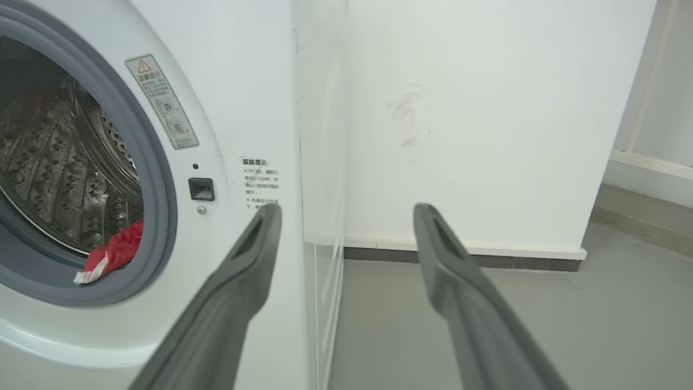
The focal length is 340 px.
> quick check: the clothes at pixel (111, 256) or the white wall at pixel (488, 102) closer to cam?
The clothes.
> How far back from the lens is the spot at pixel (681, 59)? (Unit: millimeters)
1123 millimeters.
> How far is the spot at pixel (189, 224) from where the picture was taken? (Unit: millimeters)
337 millimeters.
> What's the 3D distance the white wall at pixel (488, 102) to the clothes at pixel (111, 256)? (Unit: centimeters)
84.5 centimeters.
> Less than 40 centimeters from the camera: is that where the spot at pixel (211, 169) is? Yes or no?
Yes.
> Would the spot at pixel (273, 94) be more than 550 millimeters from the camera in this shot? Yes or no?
No.
